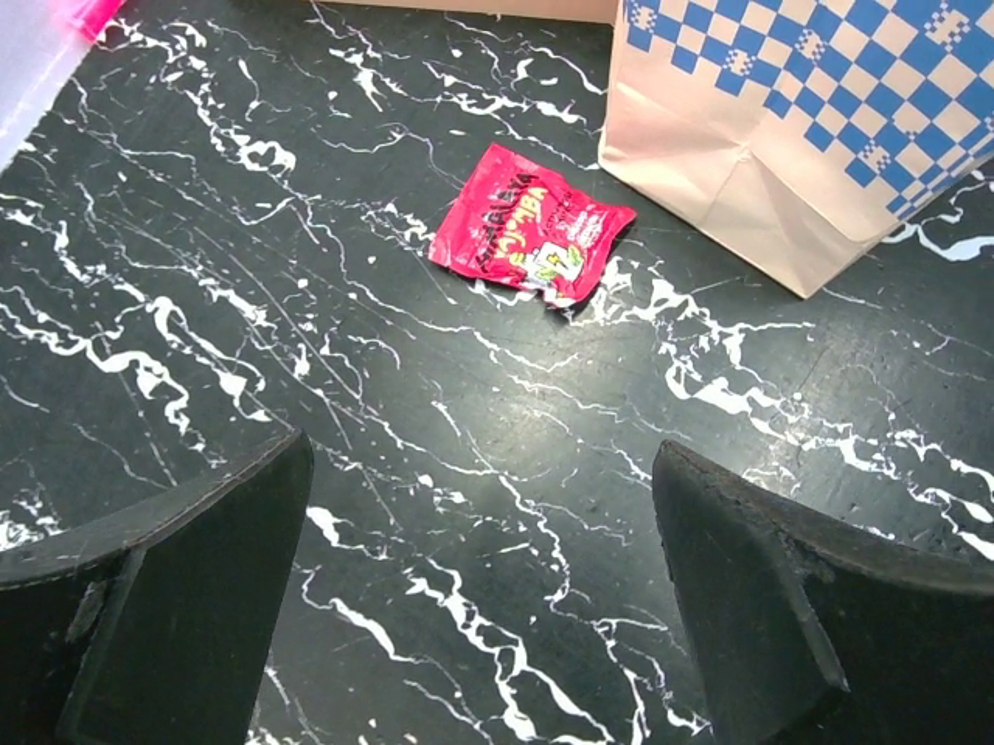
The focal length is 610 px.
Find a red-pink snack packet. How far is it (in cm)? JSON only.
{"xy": [519, 228], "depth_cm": 37.4}
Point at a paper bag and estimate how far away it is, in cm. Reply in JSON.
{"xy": [795, 124], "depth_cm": 26.3}
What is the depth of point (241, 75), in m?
0.43
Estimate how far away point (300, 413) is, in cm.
38.7
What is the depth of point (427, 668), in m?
0.35
